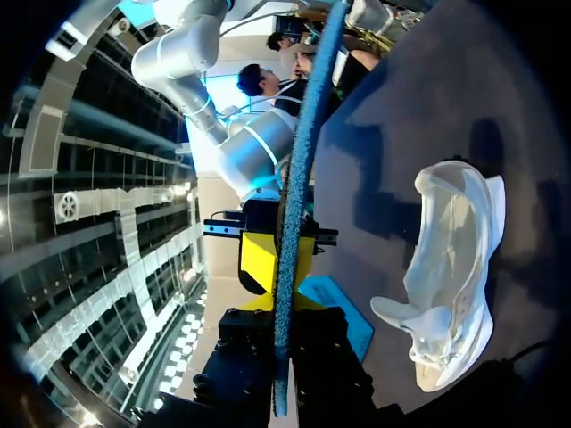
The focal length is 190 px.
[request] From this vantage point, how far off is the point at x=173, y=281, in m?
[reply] 6.726 m.
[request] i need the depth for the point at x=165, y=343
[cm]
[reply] 470.7 cm.
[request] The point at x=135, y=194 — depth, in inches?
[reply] 183.4 in.
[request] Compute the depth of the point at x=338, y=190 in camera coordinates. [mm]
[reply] 642 mm.
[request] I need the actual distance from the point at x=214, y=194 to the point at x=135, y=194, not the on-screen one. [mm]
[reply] 4632 mm.
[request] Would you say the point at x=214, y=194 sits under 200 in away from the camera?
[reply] Yes.
